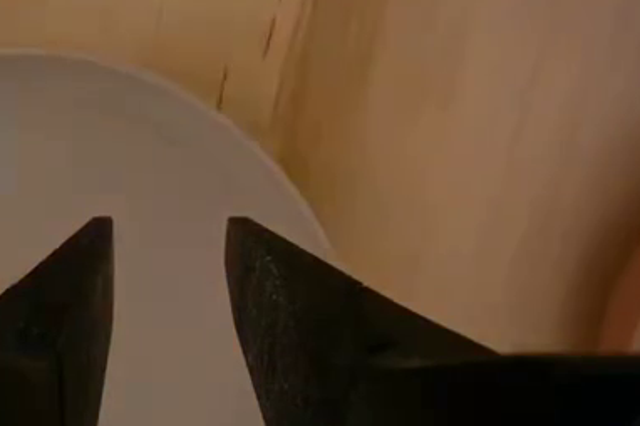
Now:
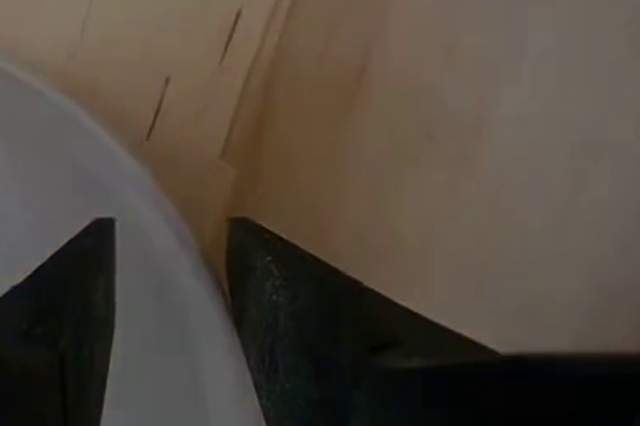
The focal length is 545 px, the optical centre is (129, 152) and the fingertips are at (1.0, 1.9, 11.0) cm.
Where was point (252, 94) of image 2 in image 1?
[289, 77]
